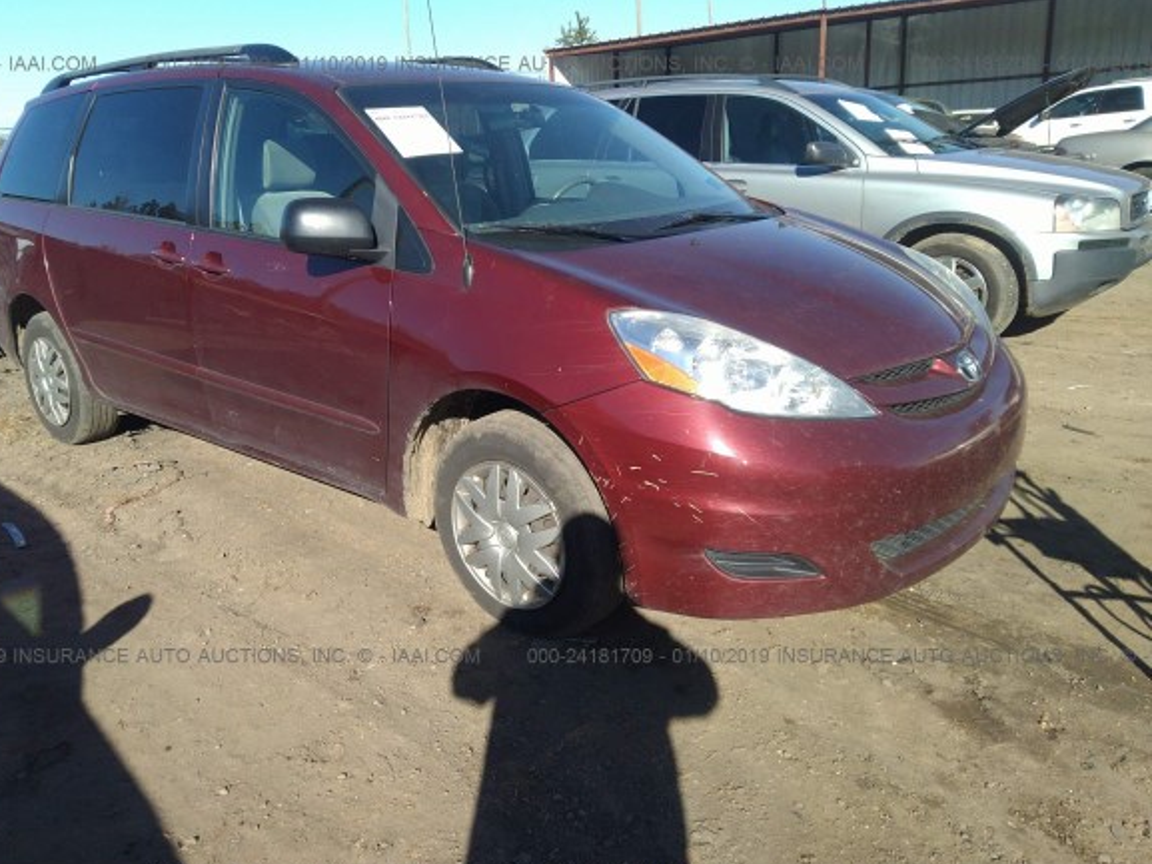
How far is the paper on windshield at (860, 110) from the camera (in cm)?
676.0
